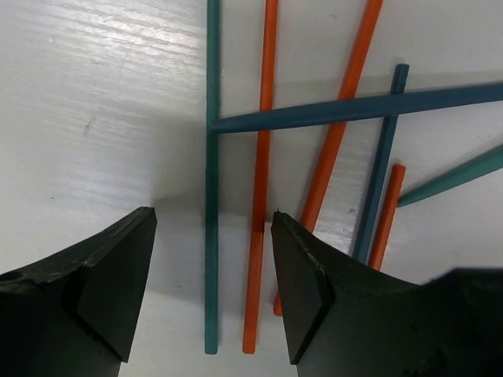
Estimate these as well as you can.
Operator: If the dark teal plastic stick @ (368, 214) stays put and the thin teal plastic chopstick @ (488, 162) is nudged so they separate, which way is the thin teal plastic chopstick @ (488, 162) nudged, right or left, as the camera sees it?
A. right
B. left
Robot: A.
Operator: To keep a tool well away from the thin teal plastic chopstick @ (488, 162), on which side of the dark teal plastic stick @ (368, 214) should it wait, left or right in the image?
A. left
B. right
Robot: A.
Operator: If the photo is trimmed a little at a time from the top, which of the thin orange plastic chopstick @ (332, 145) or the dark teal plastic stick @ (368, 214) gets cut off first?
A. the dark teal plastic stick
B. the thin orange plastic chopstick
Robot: B.
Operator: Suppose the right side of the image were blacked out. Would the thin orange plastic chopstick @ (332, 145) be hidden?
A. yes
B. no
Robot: A.
